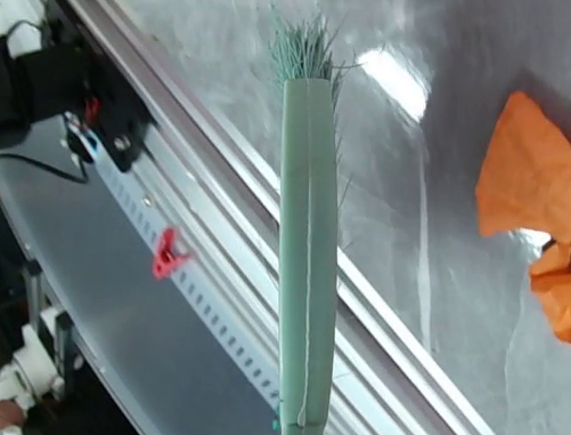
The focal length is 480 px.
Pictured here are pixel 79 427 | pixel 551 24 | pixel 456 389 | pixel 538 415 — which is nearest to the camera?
pixel 551 24

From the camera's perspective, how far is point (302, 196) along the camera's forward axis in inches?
3.13

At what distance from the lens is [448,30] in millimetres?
176

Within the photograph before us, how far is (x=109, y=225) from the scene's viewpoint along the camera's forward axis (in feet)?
1.506

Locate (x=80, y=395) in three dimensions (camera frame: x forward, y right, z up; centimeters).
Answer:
(88.7, -43.3, -36.7)

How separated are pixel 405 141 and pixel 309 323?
0.150 m

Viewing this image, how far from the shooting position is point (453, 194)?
0.204m

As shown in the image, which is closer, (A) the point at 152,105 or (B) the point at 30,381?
(A) the point at 152,105

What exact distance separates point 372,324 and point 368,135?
4.32 inches

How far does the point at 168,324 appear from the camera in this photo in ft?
1.474

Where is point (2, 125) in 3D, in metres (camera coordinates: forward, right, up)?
(0.296, -0.204, 0.068)

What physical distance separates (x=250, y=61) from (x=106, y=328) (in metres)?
0.465

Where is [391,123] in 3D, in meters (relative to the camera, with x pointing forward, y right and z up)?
(0.212, 0.048, 0.043)

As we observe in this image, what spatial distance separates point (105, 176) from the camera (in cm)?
42.4

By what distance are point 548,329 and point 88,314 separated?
603 mm

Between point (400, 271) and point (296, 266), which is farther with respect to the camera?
point (400, 271)

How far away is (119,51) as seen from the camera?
0.336 m

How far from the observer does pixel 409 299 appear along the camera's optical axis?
24.2 centimetres

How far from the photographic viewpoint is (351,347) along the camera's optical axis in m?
0.290

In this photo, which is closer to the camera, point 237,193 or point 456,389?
point 456,389

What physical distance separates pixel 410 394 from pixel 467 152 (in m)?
0.154

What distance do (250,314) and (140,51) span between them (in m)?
0.207

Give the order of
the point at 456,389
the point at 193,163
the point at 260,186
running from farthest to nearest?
the point at 193,163, the point at 260,186, the point at 456,389
